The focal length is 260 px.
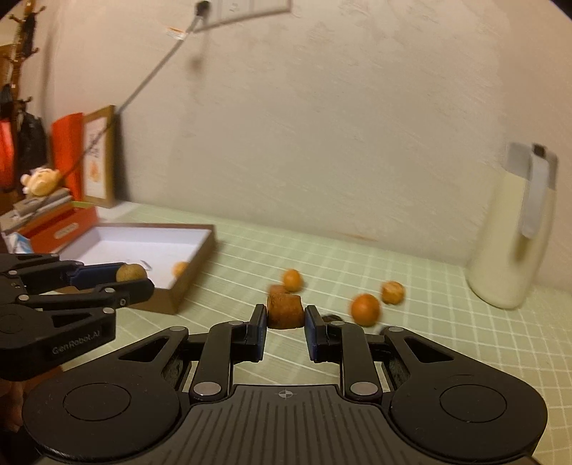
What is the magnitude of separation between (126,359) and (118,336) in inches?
12.03

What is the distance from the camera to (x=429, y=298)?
0.381 m

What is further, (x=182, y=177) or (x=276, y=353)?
(x=182, y=177)

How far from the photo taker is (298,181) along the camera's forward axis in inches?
22.16

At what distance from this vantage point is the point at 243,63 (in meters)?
0.484

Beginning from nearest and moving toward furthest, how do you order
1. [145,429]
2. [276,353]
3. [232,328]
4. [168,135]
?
[145,429], [232,328], [276,353], [168,135]

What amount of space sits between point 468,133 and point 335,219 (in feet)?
1.098

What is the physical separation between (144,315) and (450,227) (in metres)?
0.567

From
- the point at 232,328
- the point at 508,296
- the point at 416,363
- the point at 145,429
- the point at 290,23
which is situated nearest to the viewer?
the point at 145,429

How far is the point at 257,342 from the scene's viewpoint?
9.5 centimetres

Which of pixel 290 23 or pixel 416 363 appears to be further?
pixel 290 23

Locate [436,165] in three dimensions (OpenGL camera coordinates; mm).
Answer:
(283, 154, -429)

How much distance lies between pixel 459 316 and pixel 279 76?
55.4 cm

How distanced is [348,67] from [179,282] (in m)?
0.479

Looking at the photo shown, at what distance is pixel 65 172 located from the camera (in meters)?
0.802

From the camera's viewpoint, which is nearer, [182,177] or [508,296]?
[508,296]

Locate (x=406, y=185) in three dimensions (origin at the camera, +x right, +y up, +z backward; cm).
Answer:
(23.3, 12.0, -47.2)

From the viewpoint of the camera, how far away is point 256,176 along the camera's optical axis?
23.50 inches

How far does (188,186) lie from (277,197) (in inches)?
10.71

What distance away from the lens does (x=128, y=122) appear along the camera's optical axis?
68.7cm

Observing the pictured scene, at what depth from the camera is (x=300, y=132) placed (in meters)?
0.513

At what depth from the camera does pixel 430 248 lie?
19.71 inches

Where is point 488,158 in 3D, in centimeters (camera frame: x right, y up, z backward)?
(37.9, 16.6, -37.3)
